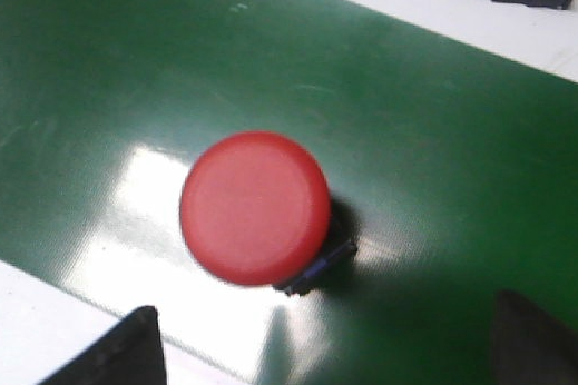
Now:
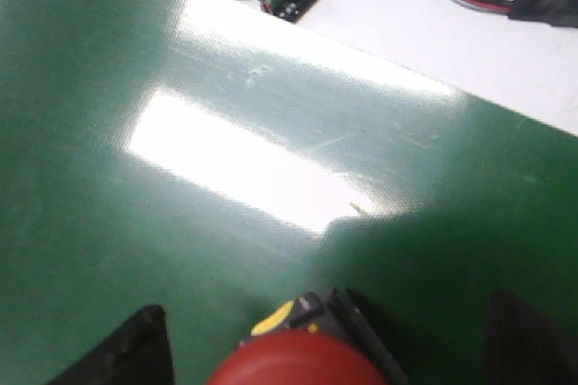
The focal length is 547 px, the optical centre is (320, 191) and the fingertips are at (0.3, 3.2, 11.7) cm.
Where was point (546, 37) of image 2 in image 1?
[523, 16]
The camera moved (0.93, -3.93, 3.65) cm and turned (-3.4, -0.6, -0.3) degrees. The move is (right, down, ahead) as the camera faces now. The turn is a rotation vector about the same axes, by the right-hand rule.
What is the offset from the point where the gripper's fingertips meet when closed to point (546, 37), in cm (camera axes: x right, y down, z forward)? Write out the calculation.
Match in image 1: (523, 16)
Lens distortion: small
Without the rotation = (523, 16) rotated by (3.4, 0.6, 0.3) degrees = (535, -20)
Disparity in y = -20 - 37 = -57 px
Pixels from centre = -20 - 191 = -211 px
Depth = (focal length * move down - pixels from centre * move ahead) / disparity = (547 * (-3.93) - (-211) * 3.65) / (-57) = (-2149.71 - (-770.15)) / (-57) = -1379.56 / (-57) = 24.2 cm
Right of the camera = (x - centre x) * depth / focal length = (546 - 320) * 24.2 / 547 = 10.0 cm
Down from the camera = (y - centre y) * depth / focal length = (37 - 191) * 24.2 / 547 = -6.8 cm
From the fingertips = (right, down, depth) - fingertips = (10.0, -6.8, 24.2) - (0.3, 3.2, 11.7) = (9.7, -10.0, 12.5) cm
Between the fingers? no
